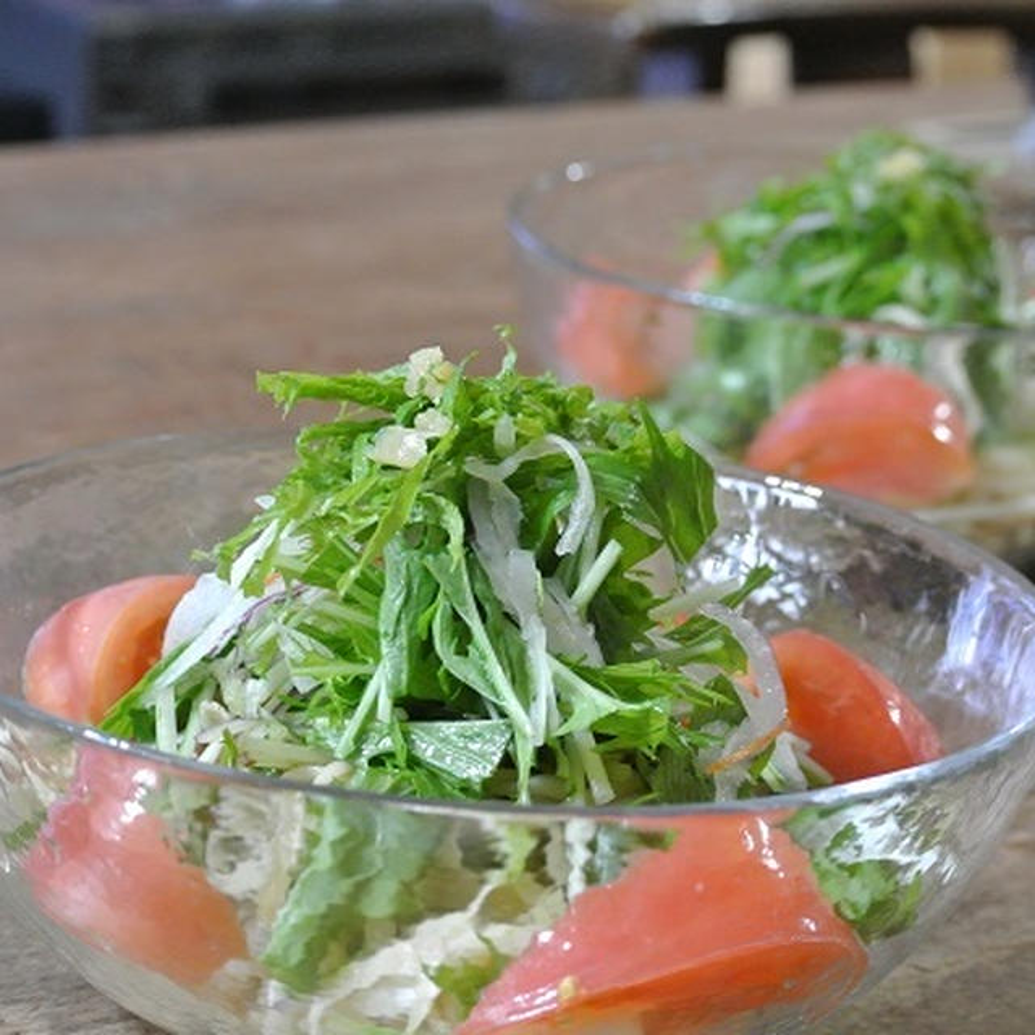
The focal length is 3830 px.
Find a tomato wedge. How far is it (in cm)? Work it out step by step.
Position in the image: (683, 942)
Edge pixels: (460, 1029), (825, 899)
Apparent size = sqrt((825 - 460)**2 + (1029 - 899)**2) = 387 px
Real size ~ 5.6 cm
Distance = focal length * real size / apparent size = 3830 * 5.6 / 387 = 55.4 cm
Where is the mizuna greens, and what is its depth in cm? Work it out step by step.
Position in the image: (473, 605)
Edge pixels: (201, 586), (764, 644)
Apparent size = sqrt((764 - 201)**2 + (644 - 586)**2) = 566 px
Real size ~ 8.9 cm
Distance = focal length * real size / apparent size = 3830 * 8.9 / 566 = 60.2 cm
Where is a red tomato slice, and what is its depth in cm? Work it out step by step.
Position in the image: (109, 793)
Edge pixels: (86, 599), (151, 967)
Apparent size = sqrt((151 - 86)**2 + (967 - 599)**2) = 374 px
Real size ~ 5.6 cm
Distance = focal length * real size / apparent size = 3830 * 5.6 / 374 = 57.3 cm
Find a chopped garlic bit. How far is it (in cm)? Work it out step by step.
Position in the image: (408, 440)
Edge pixels: (372, 460), (448, 418)
Apparent size = sqrt((448 - 372)**2 + (460 - 418)**2) = 87 px
Real size ~ 1.4 cm
Distance = focal length * real size / apparent size = 3830 * 1.4 / 87 = 61.6 cm
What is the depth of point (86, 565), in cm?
68.7
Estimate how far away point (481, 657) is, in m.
0.587
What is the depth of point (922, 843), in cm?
58.5
